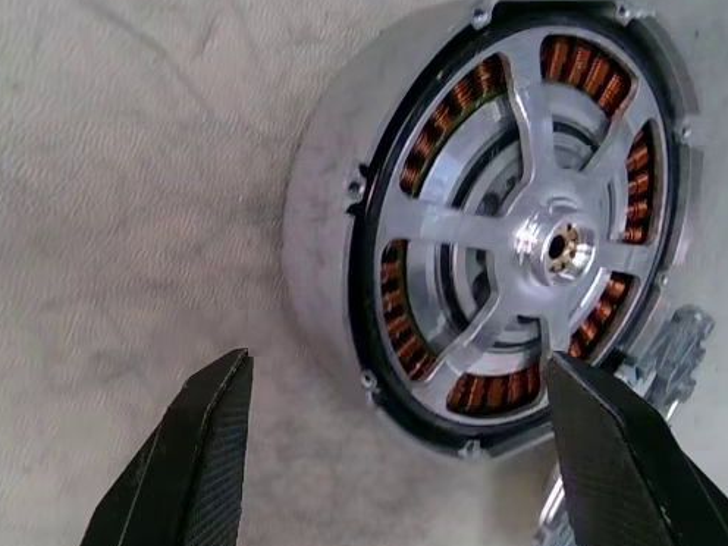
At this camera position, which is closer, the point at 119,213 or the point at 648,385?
the point at 119,213

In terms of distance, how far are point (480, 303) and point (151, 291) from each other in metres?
0.071

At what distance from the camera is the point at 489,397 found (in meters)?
0.141

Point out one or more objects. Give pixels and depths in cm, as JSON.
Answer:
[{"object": "silver-spoked rotor", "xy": [518, 251], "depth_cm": 12.5}]

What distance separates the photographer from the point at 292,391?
136 mm

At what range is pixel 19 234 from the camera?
10.0 cm

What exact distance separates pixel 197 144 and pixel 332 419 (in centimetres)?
7.4

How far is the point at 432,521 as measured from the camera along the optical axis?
0.172 metres

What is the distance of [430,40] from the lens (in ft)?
0.358

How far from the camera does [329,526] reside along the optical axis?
0.151m

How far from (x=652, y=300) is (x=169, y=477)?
0.477ft

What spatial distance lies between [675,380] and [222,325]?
13.7 cm

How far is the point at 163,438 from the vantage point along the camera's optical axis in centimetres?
7.6

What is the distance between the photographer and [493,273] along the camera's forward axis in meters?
0.124

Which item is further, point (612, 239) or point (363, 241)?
point (612, 239)

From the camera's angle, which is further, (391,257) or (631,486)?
(391,257)

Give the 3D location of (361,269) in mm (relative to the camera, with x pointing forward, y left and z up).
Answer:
(111, 1, 1)

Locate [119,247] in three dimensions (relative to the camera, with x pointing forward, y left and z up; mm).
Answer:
(109, 47, 5)
